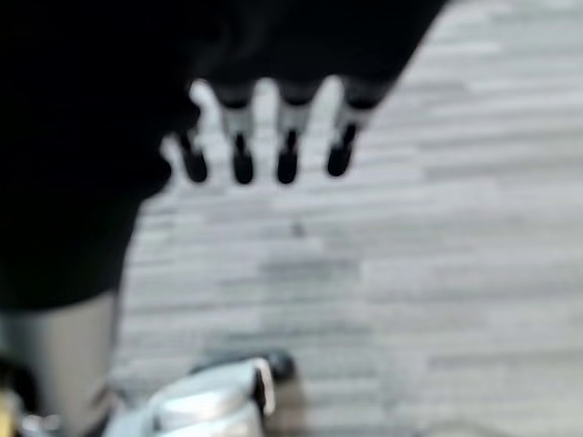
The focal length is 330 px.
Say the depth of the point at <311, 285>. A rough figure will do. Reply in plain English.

It's roughly 717 mm from the lens.

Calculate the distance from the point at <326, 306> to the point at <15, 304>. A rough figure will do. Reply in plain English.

Roughly 630 mm.

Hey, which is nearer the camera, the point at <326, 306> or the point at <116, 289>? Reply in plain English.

It's the point at <116, 289>.

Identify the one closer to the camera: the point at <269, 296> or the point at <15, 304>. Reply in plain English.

That's the point at <15, 304>.

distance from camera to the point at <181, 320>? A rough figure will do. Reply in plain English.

Close to 690 mm.

